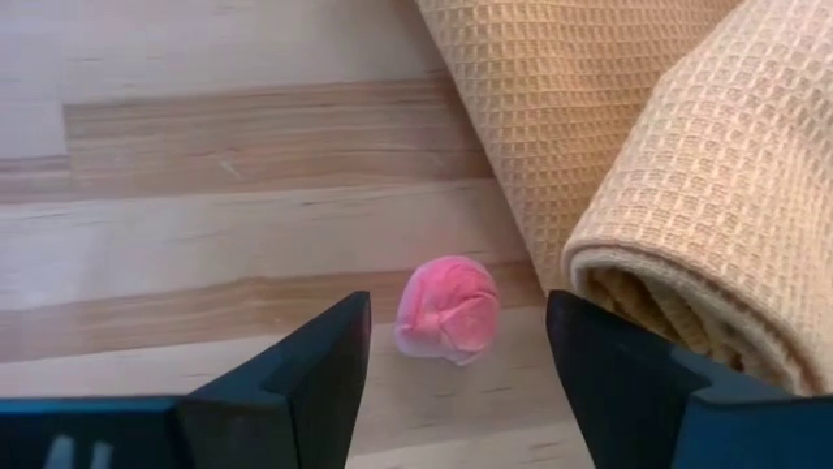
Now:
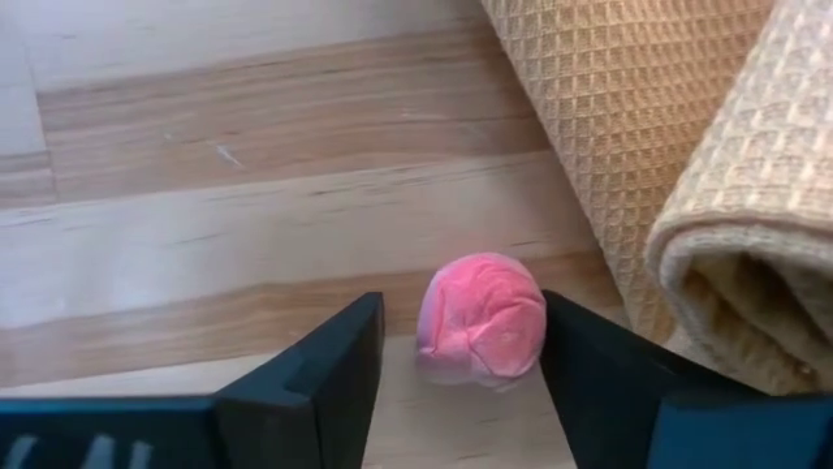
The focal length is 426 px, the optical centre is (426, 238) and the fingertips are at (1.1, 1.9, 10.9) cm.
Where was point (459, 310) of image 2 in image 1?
[434, 297]
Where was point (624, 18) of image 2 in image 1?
[551, 88]
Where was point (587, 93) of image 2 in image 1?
[523, 140]
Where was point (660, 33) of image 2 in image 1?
[578, 99]
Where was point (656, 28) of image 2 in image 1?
[575, 95]
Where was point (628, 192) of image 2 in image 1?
[551, 216]
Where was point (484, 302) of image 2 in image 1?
[454, 293]
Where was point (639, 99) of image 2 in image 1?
[561, 147]
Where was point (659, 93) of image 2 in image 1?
[576, 143]
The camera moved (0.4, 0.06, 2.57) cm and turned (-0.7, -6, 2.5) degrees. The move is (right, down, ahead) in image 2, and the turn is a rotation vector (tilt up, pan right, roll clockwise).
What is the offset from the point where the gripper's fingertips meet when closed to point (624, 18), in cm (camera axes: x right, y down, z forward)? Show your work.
Match in image 1: (551, 88)
Lens distortion: small
With the camera's turn undone = (551, 88) rotated by (0.7, 6, -2.5) degrees = (595, 70)
Disparity in y = 70 - 18 = 52 px
Pixels from centre = 70 - 238 = -168 px
Depth = (focal length * move down - pixels from centre * move ahead) / disparity = (426 * 0.06 - (-168) * 2.57) / 52 = (25.56 - (-431.76)) / 52 = 457.32 / 52 = 8.8 cm
Right of the camera = (x - centre x) * depth / focal length = (624 - 426) * 8.8 / 426 = 4.1 cm
Down from the camera = (y - centre y) * depth / focal length = (18 - 238) * 8.8 / 426 = -4.5 cm
Offset = (right, down, depth) - fingertips = (4.1, -4.5, 8.8) - (1.1, 1.9, 10.9) = (3.0, -6.4, -2.1) cm
Between the fingers? no
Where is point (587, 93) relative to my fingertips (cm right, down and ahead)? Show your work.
Match in image 1: (523, 140)
Lens distortion: small
With the camera's turn undone = (523, 140) rotated by (0.7, 6, -2.5) degrees = (567, 126)
Disparity in y = 126 - 93 = 33 px
Pixels from centre = 126 - 238 = -112 px
Depth = (focal length * move down - pixels from centre * move ahead) / disparity = (426 * 0.06 - (-112) * 2.57) / 33 = (25.56 - (-287.84)) / 33 = 313.4 / 33 = 9.5 cm
Right of the camera = (x - centre x) * depth / focal length = (587 - 426) * 9.5 / 426 = 3.6 cm
Down from the camera = (y - centre y) * depth / focal length = (93 - 238) * 9.5 / 426 = -3.2 cm
Offset = (right, down, depth) - fingertips = (3.6, -3.2, 9.5) - (1.1, 1.9, 10.9) = (2.5, -5.1, -1.4) cm
Between the fingers? no
